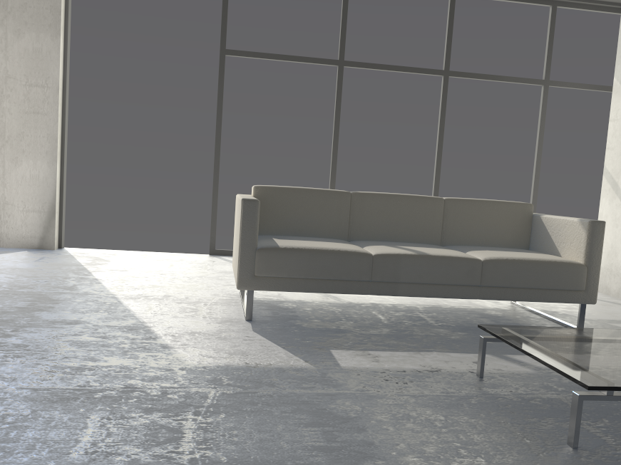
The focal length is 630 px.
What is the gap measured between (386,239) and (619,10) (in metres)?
3.84

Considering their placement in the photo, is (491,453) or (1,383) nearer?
(491,453)

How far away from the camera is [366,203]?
368cm

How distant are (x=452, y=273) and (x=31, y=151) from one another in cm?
362

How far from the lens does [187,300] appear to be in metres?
3.44

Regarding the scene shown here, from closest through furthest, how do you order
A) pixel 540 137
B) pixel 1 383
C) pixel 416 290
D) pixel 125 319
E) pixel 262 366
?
1. pixel 1 383
2. pixel 262 366
3. pixel 125 319
4. pixel 416 290
5. pixel 540 137

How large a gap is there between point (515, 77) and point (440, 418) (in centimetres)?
459

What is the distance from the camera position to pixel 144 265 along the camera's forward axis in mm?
4625

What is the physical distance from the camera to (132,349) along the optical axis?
2.42 metres

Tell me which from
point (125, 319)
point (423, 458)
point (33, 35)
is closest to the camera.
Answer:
point (423, 458)

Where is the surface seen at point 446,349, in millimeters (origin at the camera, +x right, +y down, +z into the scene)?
(597, 513, 2765)

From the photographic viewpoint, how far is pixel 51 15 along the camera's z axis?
16.4ft

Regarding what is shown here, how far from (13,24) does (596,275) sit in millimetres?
4563

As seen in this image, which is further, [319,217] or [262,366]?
[319,217]

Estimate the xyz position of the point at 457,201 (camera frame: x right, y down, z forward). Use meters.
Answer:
(0.87, -0.18, 3.77)

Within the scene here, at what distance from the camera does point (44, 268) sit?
13.9 ft

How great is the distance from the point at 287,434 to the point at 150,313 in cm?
154

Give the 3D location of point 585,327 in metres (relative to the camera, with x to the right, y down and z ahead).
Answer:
(1.51, 0.52, 3.46)

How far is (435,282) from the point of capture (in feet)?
10.3

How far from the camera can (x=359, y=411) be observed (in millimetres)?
1920

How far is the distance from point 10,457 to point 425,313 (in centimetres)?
248

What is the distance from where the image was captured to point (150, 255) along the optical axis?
5.20 m

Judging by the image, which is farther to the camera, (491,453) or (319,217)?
(319,217)
